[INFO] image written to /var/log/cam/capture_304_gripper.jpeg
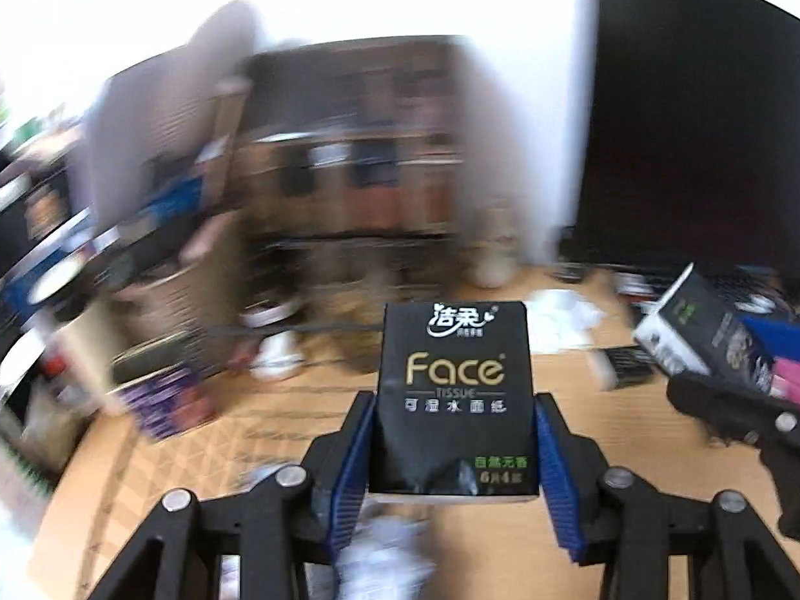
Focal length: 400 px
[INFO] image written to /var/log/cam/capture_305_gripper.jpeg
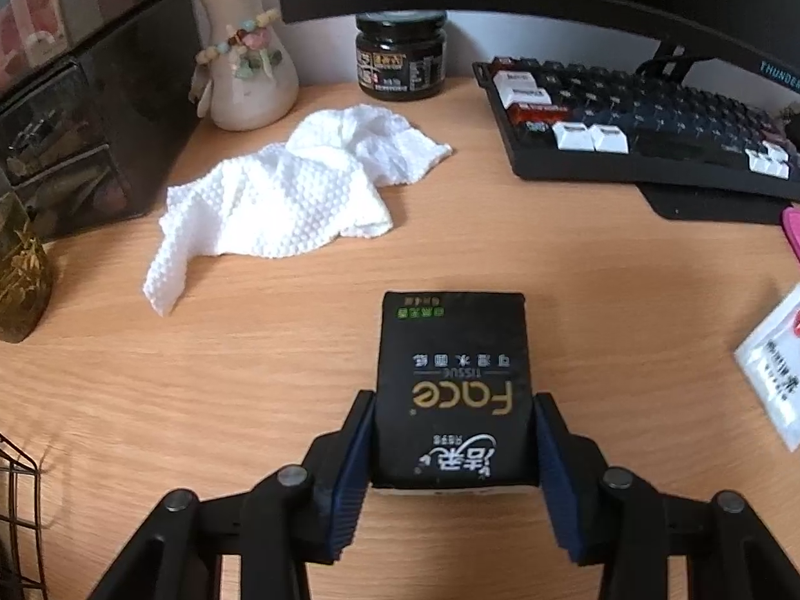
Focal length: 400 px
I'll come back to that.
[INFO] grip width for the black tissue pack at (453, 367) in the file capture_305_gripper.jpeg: 4.5cm
